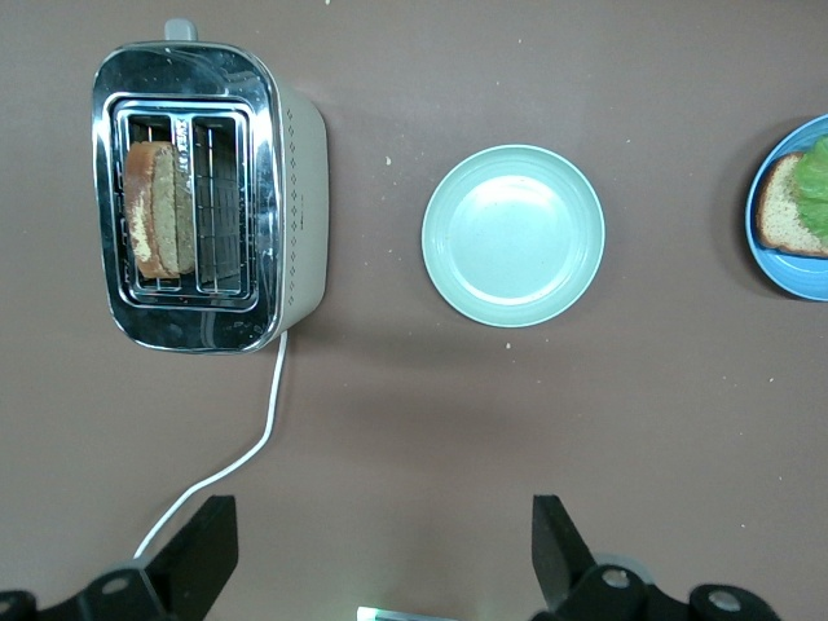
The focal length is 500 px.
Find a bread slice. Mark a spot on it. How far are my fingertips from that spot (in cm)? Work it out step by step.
Where the fingertips would meet: pixel (386, 505), depth: about 16.4 cm
Bread slice: pixel (780, 229), depth: about 53.5 cm
Forward = object depth - fingertip depth = 53.5 - 16.4 = 37.1 cm
Right of the fingertips: about 40.1 cm
Down from the fingertips: about -15.5 cm
Total distance = sqrt(forward^2 + right^2 + down^2) = sqrt(37.1^2 + 40.1^2 + (-15.5)^2) = 56.8 cm
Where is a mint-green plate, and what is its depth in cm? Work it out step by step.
Pixel: (512, 225)
Opposite edges: (422, 236), (603, 236)
Size in pixels = 603 - 422 = 181 px
True size: about 19.8 cm
Distance from the camera = focal length * true size / size in pixels = 500 * 19.8 / 181 = 54.7 cm
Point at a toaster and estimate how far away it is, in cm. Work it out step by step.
Pixel: (246, 135)
Opposite edges: (210, 43), (210, 352)
Size in pixels = 352 - 43 = 309 px
True size: about 24.4 cm
Distance from the camera = focal length * true size / size in pixels = 500 * 24.4 / 309 = 39.5 cm
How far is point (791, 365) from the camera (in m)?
0.583
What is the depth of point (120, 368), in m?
0.628
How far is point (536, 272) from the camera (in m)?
0.570
